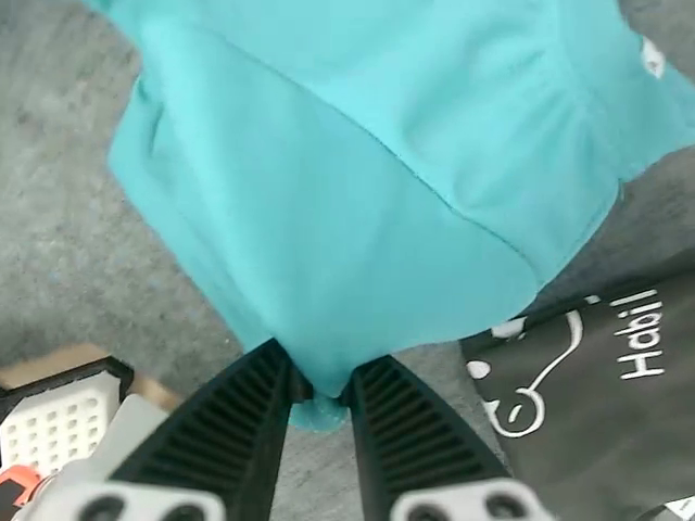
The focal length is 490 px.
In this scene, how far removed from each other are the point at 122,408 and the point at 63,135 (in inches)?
5.01

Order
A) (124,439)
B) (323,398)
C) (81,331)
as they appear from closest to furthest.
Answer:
1. (323,398)
2. (124,439)
3. (81,331)

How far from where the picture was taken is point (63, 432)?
23.9 centimetres

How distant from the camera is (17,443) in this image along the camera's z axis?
0.239 meters

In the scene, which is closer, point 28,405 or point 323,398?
point 323,398

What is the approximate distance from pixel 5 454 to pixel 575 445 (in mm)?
289

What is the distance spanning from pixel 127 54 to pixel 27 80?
43 mm

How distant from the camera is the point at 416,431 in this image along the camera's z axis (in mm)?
95

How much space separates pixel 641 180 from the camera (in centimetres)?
22.8

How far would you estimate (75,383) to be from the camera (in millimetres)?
243

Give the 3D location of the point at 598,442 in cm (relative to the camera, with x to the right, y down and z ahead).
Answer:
(12.7, 9.6, 25.9)

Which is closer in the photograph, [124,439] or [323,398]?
[323,398]

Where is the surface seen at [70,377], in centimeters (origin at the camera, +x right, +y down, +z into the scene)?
(-14.5, 5.8, 24.7)

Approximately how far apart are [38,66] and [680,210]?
0.953 feet

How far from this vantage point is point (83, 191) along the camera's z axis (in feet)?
0.707

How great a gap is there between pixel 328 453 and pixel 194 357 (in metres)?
0.092

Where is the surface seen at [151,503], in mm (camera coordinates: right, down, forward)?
(-29, 34, 69)

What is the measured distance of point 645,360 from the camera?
24.5 centimetres

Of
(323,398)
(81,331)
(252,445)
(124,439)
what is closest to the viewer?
(252,445)

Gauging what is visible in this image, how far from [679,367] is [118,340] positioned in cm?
27.9

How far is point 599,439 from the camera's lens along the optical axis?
259mm

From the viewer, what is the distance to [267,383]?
0.365 ft
